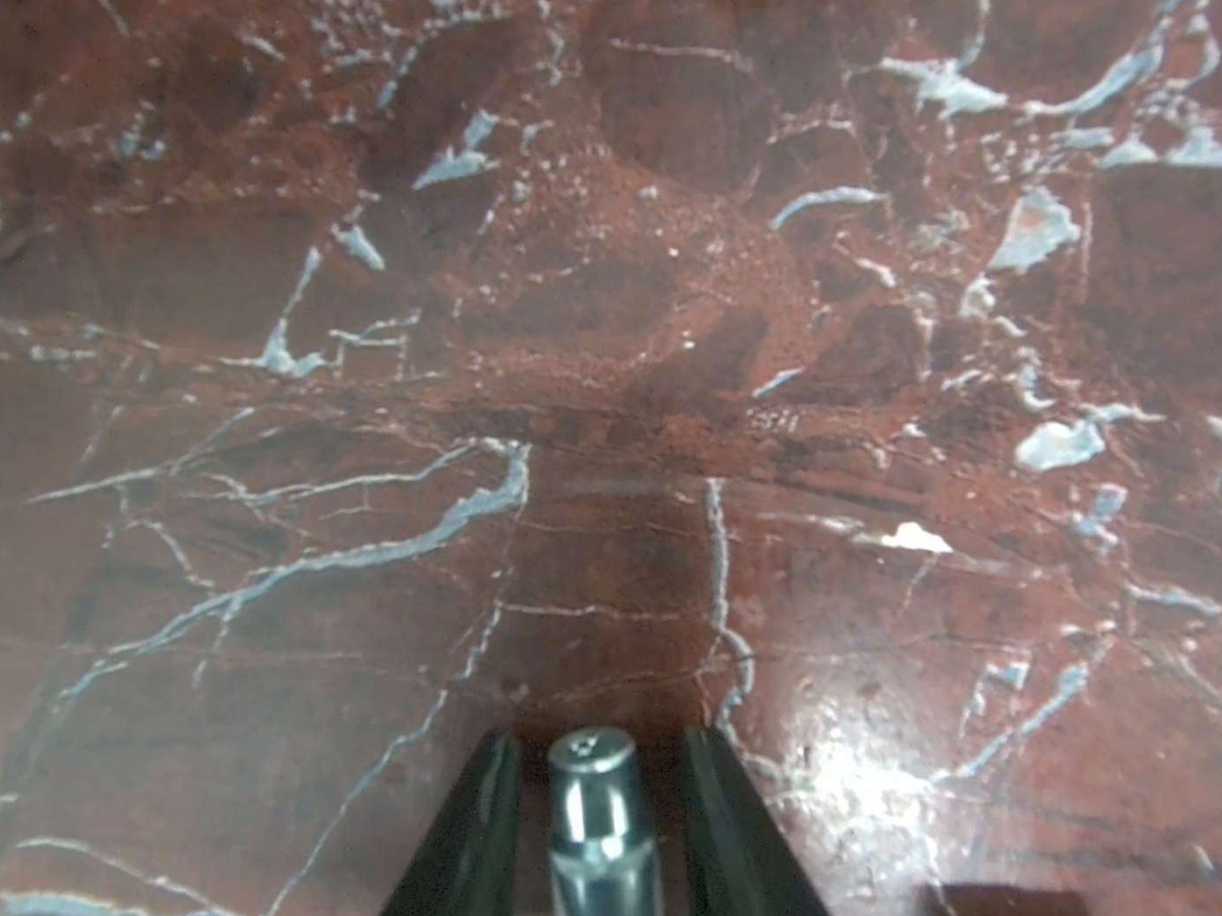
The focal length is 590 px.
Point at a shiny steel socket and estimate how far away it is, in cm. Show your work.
Position in the image: (607, 873)
Endpoints: (551, 843), (655, 833)
Size in the image = √((655 − 551)² + (843 − 833)²) = 104 px
True size ≈ 1.6 cm
Distance = focal length × true size / size in the image = 590 × 1.6 / 104 = 9.1 cm
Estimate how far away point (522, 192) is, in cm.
9.8
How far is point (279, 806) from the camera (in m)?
0.10
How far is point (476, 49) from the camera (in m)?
0.10
